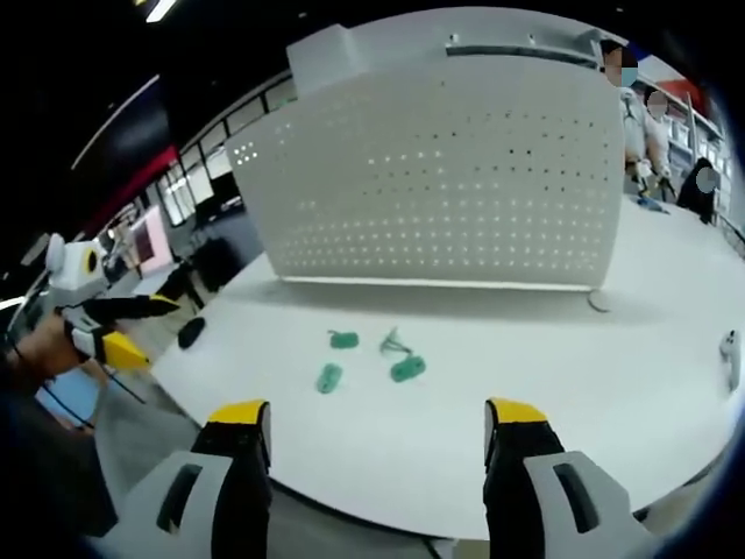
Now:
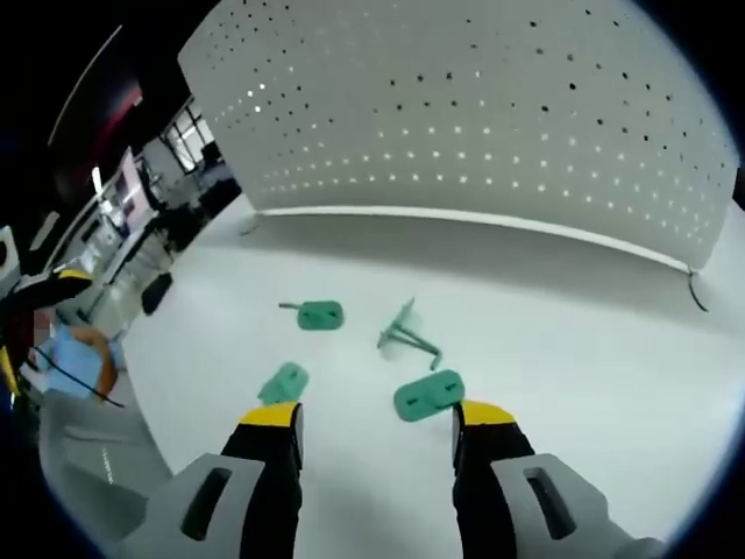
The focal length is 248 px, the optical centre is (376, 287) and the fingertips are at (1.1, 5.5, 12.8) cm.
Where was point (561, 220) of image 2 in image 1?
[493, 278]
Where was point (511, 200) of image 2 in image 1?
[458, 270]
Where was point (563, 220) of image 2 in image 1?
[495, 278]
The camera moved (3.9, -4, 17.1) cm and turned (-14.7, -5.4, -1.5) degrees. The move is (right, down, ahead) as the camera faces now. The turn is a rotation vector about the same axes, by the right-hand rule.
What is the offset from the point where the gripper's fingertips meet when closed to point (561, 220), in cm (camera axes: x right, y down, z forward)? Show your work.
In image 1: (493, 278)
Lens distortion: too large to triangulate
Depth by eye ≈ 18.9 cm
Right of the camera ≈ 18.4 cm
Down from the camera ≈ -6.7 cm
Offset = (right, down, depth) − fingertips = (18.4, -6.7, 18.9) − (1.1, 5.5, 12.8) = (17.3, -12.2, 6.1) cm
Would the fingertips close on that exact spot? no
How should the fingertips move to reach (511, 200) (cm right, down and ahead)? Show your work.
In image 1: (458, 270)
Lens distortion: too large to triangulate
Depth by eye ≈ 20.5 cm
Right of the camera ≈ 13.1 cm
Down from the camera ≈ -8.5 cm
Offset = (right, down, depth) − fingertips = (13.1, -8.5, 20.5) − (1.1, 5.5, 12.8) = (12.0, -14.0, 7.7) cm
Would the fingertips close on that exact spot? no
